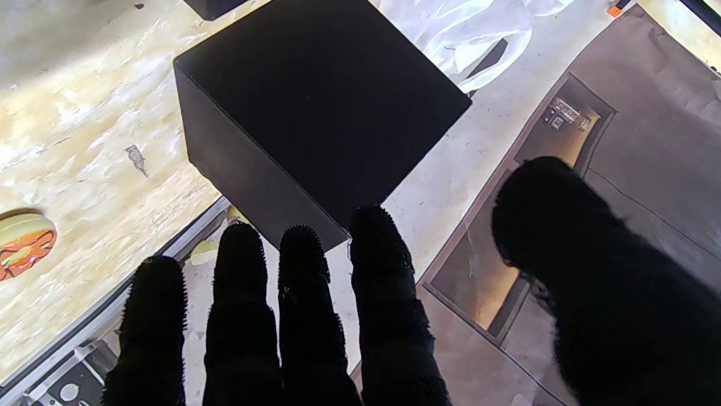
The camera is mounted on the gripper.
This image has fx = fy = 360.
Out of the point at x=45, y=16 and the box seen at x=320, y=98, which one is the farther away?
The box seen at x=320, y=98
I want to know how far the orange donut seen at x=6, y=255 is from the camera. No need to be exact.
187 mm
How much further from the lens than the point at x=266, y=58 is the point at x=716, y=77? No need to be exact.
752 mm
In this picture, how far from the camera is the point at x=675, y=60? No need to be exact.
968 mm
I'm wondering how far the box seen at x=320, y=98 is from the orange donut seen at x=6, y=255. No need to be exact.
198 mm
